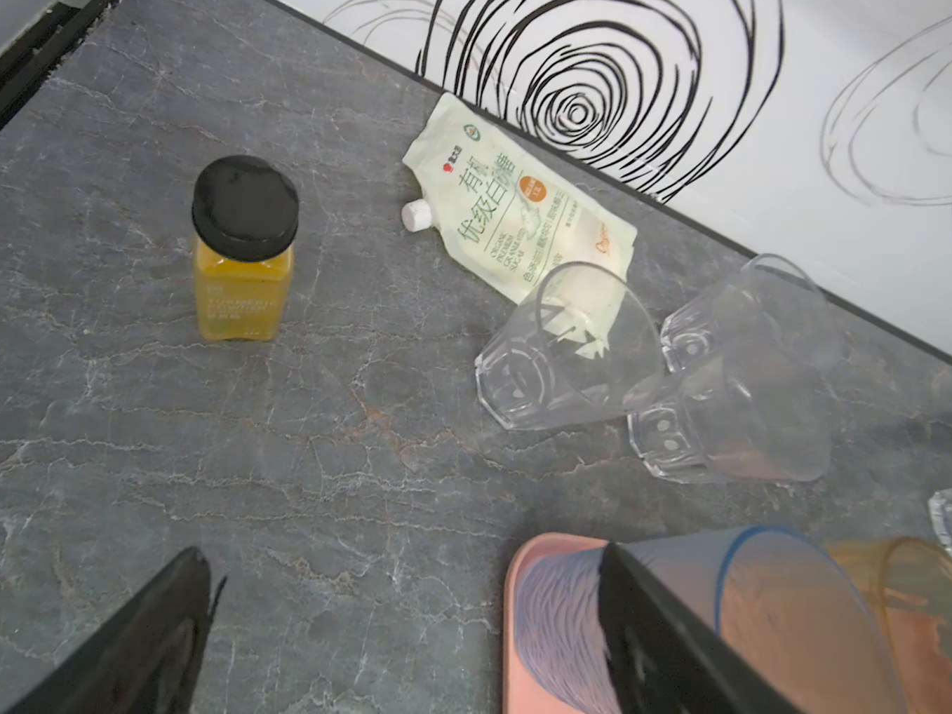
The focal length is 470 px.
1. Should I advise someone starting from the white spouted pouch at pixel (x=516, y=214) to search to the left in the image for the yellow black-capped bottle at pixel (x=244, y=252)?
Yes
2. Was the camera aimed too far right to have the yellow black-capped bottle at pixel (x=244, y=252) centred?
Yes
